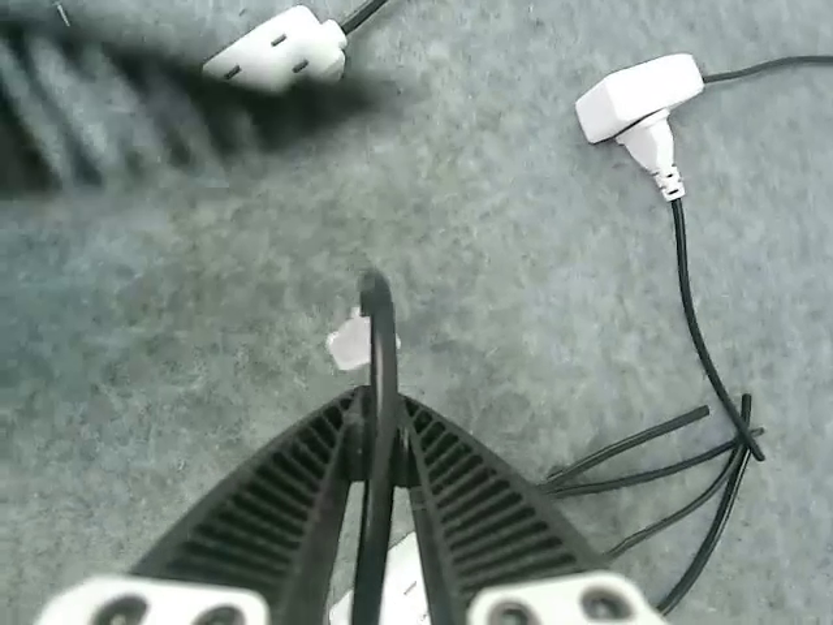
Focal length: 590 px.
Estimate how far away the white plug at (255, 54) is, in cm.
23.1
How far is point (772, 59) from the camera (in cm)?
29.8
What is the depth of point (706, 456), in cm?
27.5
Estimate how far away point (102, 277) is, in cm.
21.8
